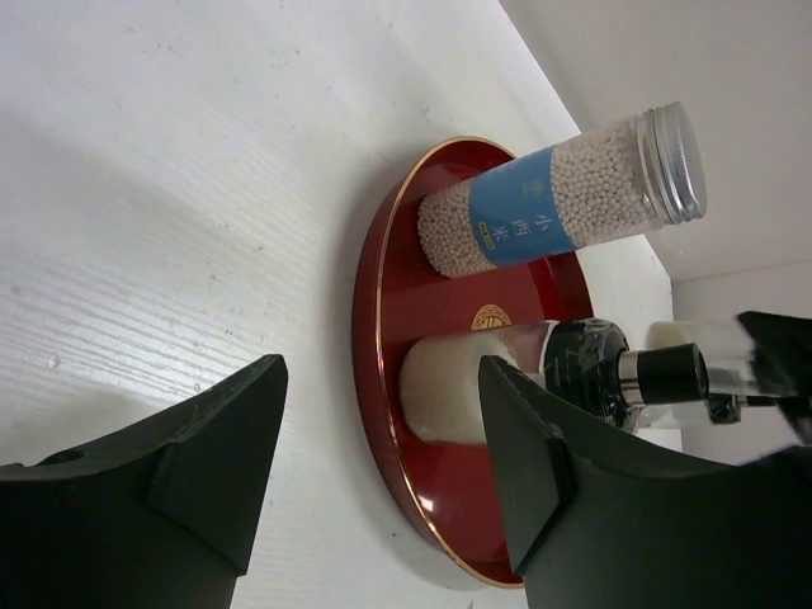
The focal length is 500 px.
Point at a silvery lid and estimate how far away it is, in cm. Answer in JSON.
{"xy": [680, 178], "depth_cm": 21.7}
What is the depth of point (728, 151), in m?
0.61
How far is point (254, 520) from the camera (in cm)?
12.0
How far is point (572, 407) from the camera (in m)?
0.10
